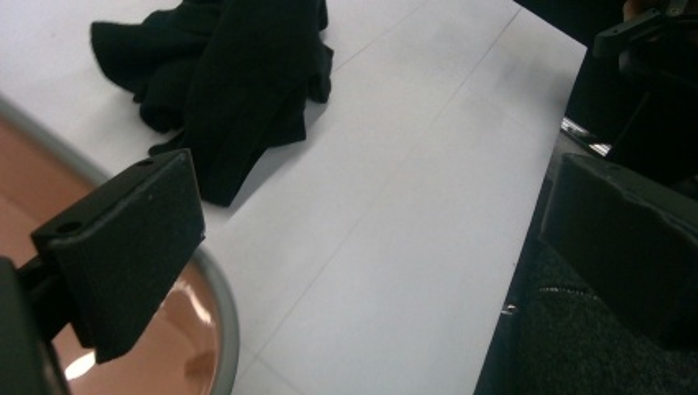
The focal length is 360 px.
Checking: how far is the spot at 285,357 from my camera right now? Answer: 6.9 inches
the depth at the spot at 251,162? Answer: 8.6 inches
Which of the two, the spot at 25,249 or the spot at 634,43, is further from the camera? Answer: the spot at 634,43
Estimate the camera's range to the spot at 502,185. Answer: 11.6 inches
